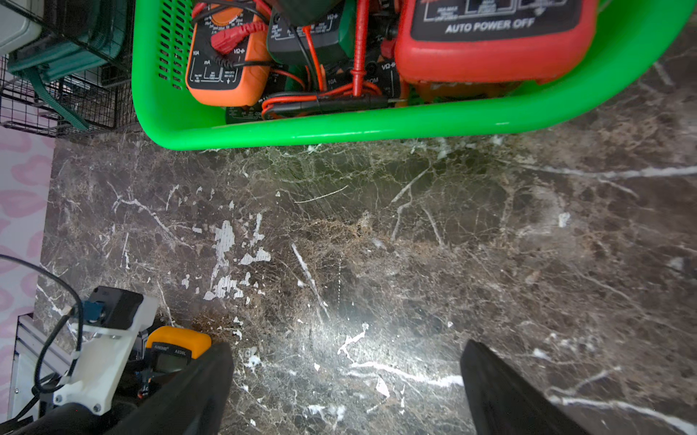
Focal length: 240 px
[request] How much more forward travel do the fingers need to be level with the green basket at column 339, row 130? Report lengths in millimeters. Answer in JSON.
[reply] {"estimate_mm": 96}
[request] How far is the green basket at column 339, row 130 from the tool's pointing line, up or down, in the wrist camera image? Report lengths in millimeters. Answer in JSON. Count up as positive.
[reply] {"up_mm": 66}
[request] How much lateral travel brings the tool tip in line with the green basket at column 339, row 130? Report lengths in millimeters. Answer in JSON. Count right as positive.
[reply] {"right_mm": -5}
